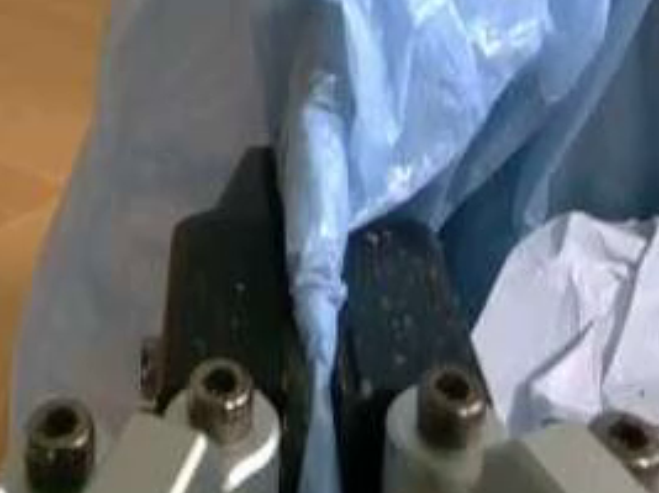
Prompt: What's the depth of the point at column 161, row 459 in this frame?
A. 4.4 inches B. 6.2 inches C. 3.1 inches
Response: C

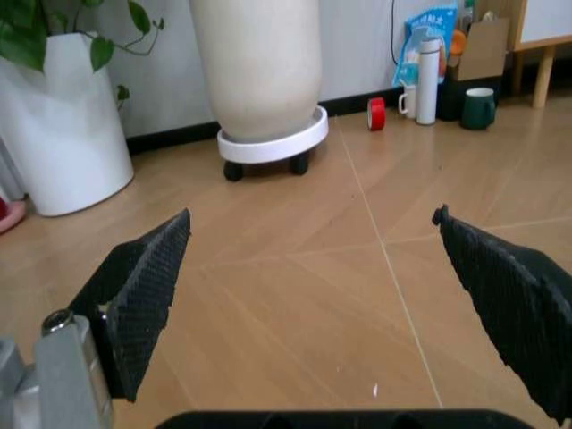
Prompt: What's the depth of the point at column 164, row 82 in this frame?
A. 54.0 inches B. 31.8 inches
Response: A

